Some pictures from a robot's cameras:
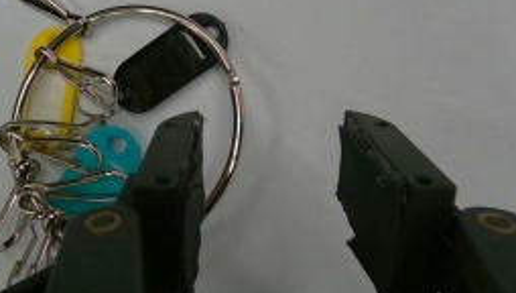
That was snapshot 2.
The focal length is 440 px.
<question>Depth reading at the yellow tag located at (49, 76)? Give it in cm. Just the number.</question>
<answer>16.4</answer>
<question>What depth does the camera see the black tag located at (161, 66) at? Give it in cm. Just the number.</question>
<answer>15.7</answer>
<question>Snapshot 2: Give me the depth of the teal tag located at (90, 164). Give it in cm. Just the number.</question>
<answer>15.8</answer>
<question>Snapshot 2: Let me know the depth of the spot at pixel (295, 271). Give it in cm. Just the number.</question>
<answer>15.9</answer>
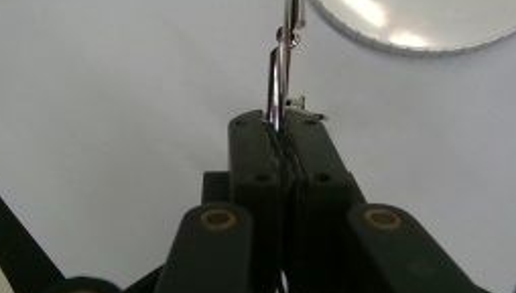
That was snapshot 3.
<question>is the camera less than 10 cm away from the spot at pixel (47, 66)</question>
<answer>No.</answer>
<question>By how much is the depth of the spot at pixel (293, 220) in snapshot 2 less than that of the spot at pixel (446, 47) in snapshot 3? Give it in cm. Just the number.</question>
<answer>9.8</answer>
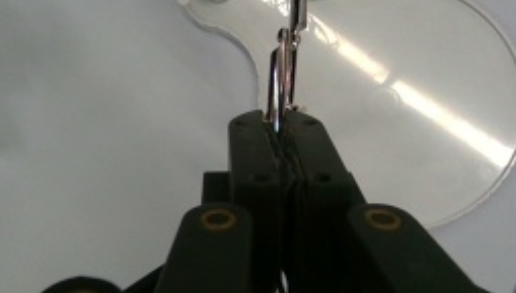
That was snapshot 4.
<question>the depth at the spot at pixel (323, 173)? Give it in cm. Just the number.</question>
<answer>8.4</answer>
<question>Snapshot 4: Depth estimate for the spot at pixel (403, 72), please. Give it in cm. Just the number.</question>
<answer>29.7</answer>
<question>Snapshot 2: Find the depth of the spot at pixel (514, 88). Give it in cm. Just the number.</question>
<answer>15.2</answer>
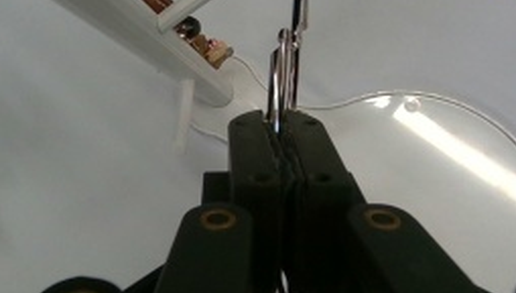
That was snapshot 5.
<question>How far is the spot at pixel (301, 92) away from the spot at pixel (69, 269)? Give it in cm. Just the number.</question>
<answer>21.3</answer>
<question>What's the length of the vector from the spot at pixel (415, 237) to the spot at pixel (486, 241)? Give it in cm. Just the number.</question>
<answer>22.6</answer>
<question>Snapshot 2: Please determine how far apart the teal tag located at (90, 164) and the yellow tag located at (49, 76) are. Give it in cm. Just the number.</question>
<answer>3.9</answer>
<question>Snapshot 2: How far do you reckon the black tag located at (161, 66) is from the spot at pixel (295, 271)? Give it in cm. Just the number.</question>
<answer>8.7</answer>
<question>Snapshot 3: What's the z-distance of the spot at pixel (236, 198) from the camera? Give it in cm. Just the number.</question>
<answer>8.0</answer>
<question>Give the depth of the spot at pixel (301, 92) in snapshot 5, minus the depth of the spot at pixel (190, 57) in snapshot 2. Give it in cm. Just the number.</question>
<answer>14.4</answer>
